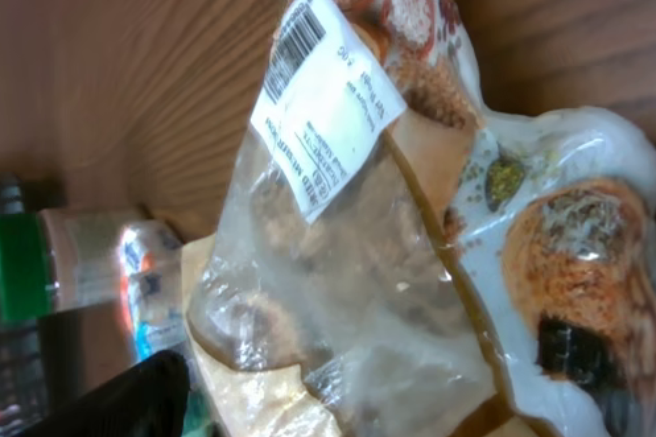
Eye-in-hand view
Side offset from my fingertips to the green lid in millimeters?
left: 218
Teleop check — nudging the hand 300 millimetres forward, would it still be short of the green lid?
no
